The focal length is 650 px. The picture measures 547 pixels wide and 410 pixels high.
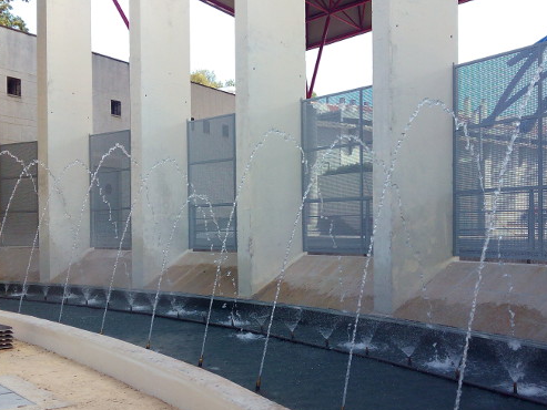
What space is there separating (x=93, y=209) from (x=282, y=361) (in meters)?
10.9

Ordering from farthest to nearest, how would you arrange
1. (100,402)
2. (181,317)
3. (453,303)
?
(181,317), (453,303), (100,402)

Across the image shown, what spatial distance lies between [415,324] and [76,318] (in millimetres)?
6732

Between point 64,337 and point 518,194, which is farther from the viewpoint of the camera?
point 518,194

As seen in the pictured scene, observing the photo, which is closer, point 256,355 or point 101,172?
point 256,355

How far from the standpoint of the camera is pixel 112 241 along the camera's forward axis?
16.5 metres

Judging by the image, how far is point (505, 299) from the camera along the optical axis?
26.4ft

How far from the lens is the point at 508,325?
25.0 ft

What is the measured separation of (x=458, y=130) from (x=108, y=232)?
33.1 feet

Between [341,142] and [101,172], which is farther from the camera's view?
[101,172]

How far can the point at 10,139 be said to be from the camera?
2043 cm

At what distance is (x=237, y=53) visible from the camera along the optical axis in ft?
38.4

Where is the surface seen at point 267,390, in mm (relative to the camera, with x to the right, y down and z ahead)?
(-51, 1746, 6051)

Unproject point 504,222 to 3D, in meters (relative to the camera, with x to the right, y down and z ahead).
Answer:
(3.13, 0.24, 8.79)

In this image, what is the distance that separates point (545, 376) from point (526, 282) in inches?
104

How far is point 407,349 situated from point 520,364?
1.40 meters

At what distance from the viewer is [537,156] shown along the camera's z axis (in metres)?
8.41

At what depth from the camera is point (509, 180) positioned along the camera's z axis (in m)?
8.69

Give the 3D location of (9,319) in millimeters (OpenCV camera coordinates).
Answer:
(-3415, 1490, 8443)

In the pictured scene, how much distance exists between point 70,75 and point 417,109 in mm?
10981

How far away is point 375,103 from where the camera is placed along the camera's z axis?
9220 mm

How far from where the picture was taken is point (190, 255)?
14.2 meters

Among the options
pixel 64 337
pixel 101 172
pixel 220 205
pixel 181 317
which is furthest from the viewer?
pixel 101 172
